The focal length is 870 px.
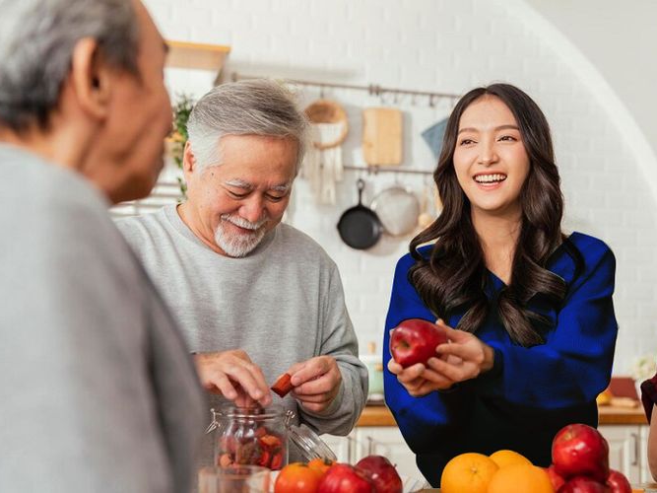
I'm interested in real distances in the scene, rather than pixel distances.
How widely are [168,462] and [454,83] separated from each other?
426 cm

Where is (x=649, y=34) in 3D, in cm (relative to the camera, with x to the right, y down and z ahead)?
(179, -118, 488)

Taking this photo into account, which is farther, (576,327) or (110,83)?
(576,327)

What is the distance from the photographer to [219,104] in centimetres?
194

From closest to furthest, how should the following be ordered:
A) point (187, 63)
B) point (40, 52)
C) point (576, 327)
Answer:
point (40, 52) → point (576, 327) → point (187, 63)

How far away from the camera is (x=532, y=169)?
211 cm

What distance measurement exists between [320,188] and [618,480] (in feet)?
10.2

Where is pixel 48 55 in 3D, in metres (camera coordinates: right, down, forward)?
(-0.22, -0.15, 0.68)

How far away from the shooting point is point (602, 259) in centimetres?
201

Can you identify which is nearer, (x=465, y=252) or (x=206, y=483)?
(x=206, y=483)

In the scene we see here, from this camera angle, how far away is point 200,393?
0.68 metres

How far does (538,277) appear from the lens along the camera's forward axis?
2013mm

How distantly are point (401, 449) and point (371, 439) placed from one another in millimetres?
146

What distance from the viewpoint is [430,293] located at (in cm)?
210

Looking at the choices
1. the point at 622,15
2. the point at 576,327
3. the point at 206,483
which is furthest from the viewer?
the point at 622,15

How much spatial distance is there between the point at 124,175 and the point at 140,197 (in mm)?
125

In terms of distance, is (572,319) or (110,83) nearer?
(110,83)

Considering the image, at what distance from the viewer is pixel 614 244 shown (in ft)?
15.9

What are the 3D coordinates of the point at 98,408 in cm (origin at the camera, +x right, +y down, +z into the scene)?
(-14, 10, 54)

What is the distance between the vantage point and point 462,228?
86.6 inches

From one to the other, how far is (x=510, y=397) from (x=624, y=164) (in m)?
3.43

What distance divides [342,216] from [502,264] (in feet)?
7.63

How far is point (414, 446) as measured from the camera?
197cm
